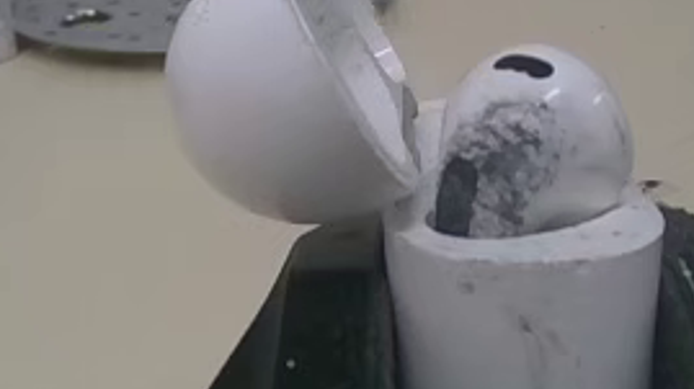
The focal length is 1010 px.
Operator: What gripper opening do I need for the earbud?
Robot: 1.5 centimetres
